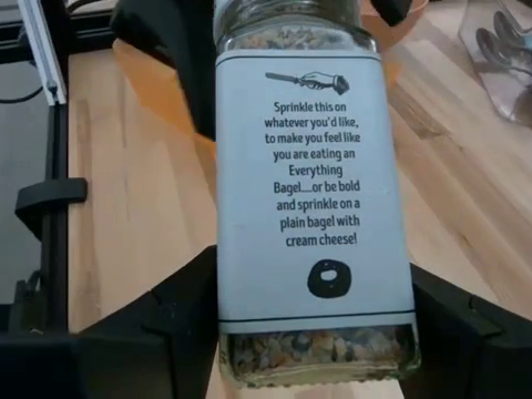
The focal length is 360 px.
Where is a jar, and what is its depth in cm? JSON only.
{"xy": [320, 349], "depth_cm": 7.2}
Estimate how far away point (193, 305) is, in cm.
7.1
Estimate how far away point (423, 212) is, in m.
0.34
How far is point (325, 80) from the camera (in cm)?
8.6
